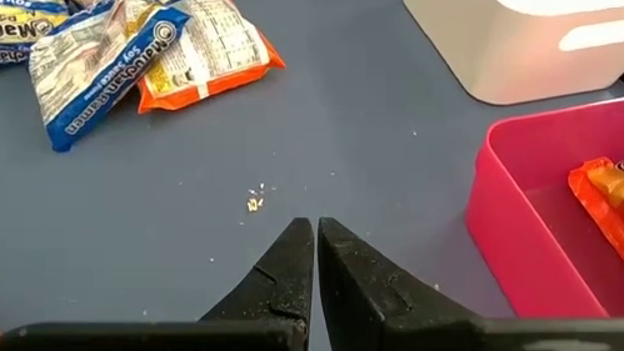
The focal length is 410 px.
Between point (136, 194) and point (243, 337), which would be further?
point (136, 194)

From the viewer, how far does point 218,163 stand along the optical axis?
0.28 metres

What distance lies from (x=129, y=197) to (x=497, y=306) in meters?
0.23

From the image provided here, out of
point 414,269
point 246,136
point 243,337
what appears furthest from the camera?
point 246,136

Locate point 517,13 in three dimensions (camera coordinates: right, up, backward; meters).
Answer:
(0.125, 0.099, -0.255)

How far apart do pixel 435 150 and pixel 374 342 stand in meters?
0.25

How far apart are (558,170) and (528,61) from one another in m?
0.08

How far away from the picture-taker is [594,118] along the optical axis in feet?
0.74

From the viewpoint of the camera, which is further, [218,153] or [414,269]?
[218,153]

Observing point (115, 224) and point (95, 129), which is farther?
point (95, 129)

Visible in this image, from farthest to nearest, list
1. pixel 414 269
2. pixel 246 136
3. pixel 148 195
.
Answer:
pixel 246 136 → pixel 148 195 → pixel 414 269

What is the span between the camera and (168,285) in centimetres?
22.5

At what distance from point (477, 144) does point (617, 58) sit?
0.382ft

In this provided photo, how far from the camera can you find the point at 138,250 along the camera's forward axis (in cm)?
23.8

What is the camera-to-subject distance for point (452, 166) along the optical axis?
284 mm

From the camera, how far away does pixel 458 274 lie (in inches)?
9.21

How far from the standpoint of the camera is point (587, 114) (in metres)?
0.22

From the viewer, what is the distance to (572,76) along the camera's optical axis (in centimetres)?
30.7

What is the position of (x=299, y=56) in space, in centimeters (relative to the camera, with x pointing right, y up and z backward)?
(-1.2, 10.5, -36.1)

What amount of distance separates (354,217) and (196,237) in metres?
0.10

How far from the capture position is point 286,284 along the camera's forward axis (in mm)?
69

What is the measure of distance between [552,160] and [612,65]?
12.2 cm

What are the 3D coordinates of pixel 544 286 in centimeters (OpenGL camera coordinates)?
(10.4, -5.0, -18.8)
